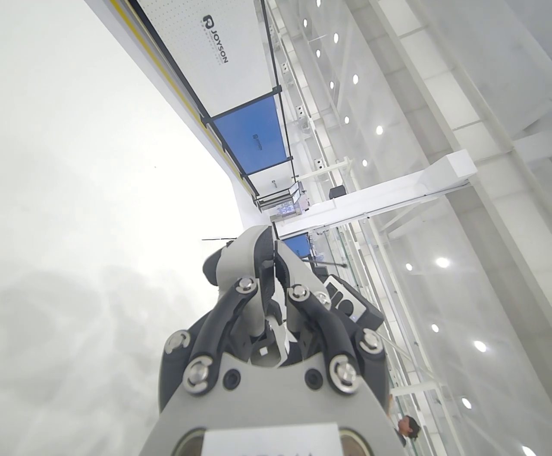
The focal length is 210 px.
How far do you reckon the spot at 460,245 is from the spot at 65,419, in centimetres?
roughly 432 cm

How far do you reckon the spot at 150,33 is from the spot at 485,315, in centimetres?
roughly 514 cm

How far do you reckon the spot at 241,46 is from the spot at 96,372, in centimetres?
roughly 237 cm

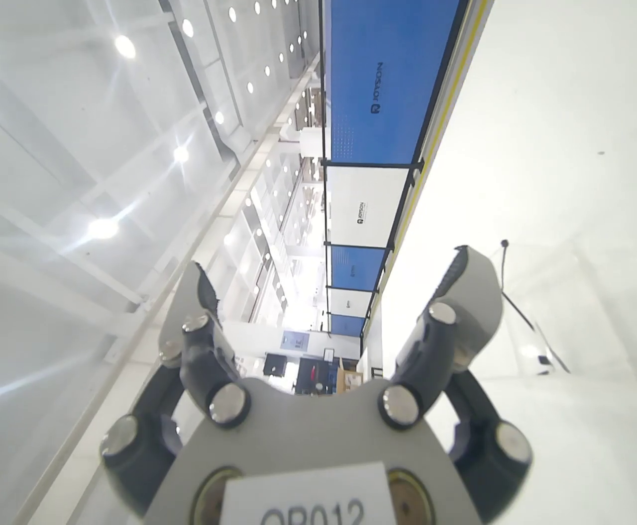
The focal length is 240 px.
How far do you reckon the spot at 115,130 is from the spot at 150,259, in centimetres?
roughly 286 cm

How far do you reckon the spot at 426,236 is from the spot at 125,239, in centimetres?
roughly 649 cm

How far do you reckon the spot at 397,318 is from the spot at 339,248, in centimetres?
roughly 292 cm

